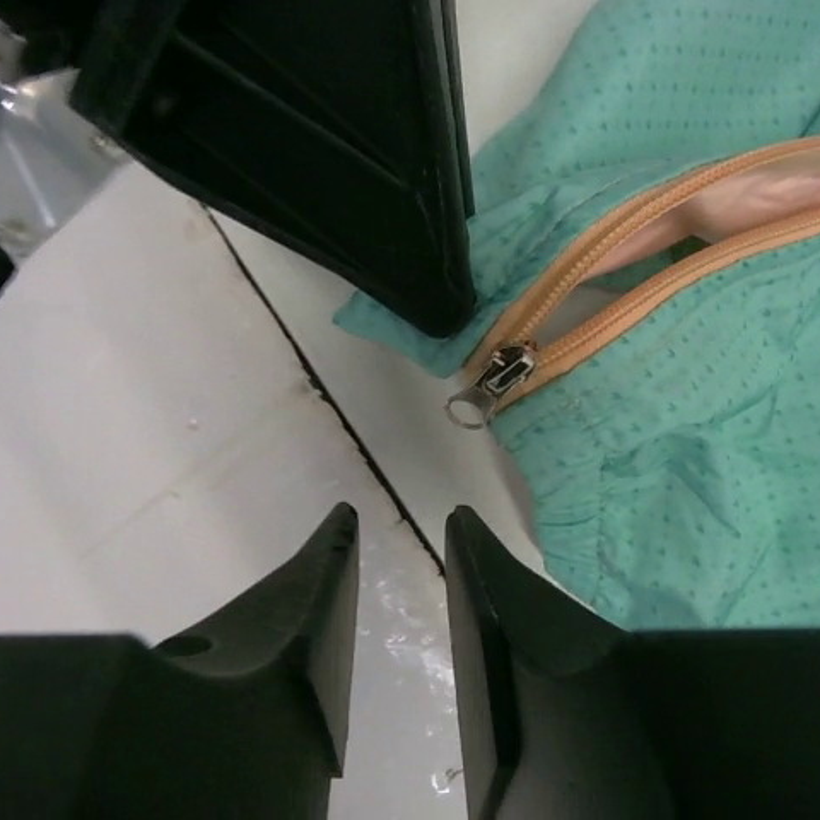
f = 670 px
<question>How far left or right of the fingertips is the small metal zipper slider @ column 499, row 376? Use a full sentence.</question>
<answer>The horizontal offset in the image from the tool tip to the small metal zipper slider @ column 499, row 376 is 2.3 centimetres to the right.</answer>
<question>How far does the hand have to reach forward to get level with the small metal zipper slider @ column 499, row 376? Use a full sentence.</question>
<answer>Looking down the gripper's axis, the fingertips are behind the small metal zipper slider @ column 499, row 376 by 2.7 centimetres.</answer>
